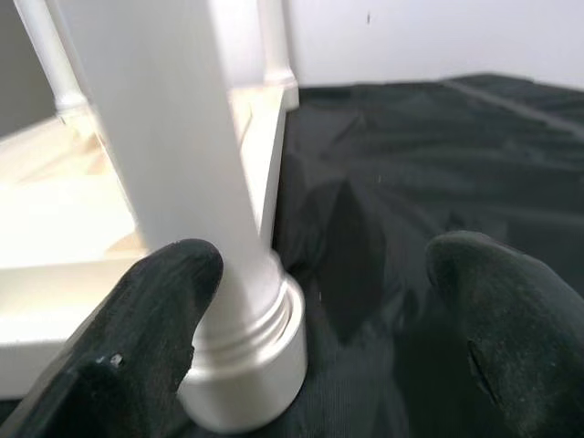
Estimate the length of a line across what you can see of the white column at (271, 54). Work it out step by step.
Real size ≈ 3.4 cm
Opposite edges: (263, 56), (288, 52)
Size in pixels = √((288 − 263)² + (56 − 52)²) = 25 px
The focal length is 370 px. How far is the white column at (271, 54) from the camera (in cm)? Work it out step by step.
Distance from the camera = focal length × real size ÷ size in pixels = 370 × 3.4 ÷ 25 = 50.3 cm
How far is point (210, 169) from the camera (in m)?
0.104
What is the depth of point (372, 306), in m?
0.188
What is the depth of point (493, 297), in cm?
7.3
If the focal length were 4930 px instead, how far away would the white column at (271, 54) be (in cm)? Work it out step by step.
Distance from the camera = focal length × real size ÷ size in pixels = 4930 × 3.4 ÷ 25 = 670.5 cm
